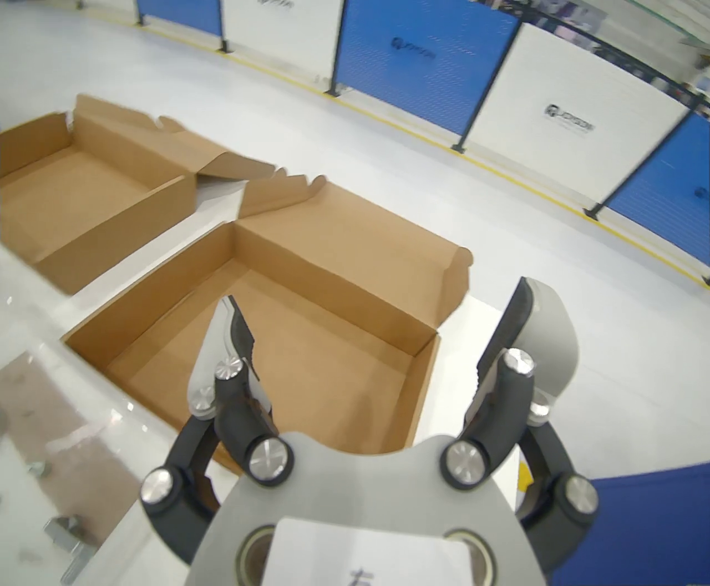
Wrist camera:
**Question:** How far does the spot at (646, 330) lie from the point of view of this shot?
Options: 0.93 meters | 0.50 meters | 3.28 meters | 1.75 meters
**Answer:** 1.75 meters

**Question:** Which sits in front relative to the camera, the spot at (254, 132) or the spot at (532, 212)?
Options: the spot at (532, 212) | the spot at (254, 132)
**Answer:** the spot at (254, 132)

**Question:** Find the distance between the spot at (401, 213) and the camera.
Options: 2.83 meters | 4.33 meters | 1.21 meters | 1.85 meters
**Answer:** 1.85 meters

**Question:** What's farther from the viewpoint: the spot at (345, 38) or the spot at (415, 202)?
Options: the spot at (345, 38) | the spot at (415, 202)
**Answer:** the spot at (345, 38)

**Question:** Does the gap between the lens and the spot at (577, 208) exceed 1.6 meters?
Options: Yes | No
**Answer:** Yes

**Question:** Quick check: how far is the spot at (401, 213) from the spot at (646, 330)?
Options: 0.98 meters | 1.87 meters
**Answer:** 1.87 meters

**Question:** distance the spot at (415, 202) and the spot at (345, 38)
Options: 3.16 meters | 2.00 meters
**Answer:** 2.00 meters

**Question:** Q: distance between the spot at (532, 212) and the spot at (577, 208)?
Options: 0.76 meters | 0.08 meters | 0.17 meters | 0.36 meters
**Answer:** 0.76 meters

